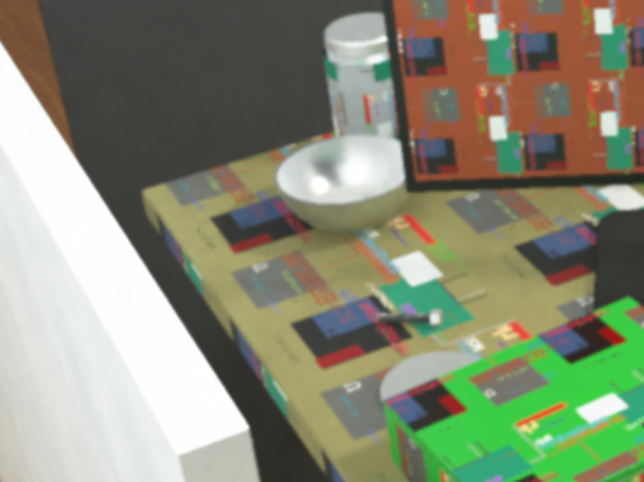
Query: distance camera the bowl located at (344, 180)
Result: about 1.49 metres
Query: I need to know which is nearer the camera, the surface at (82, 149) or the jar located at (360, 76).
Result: the jar located at (360, 76)
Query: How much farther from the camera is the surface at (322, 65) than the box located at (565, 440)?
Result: about 0.81 metres
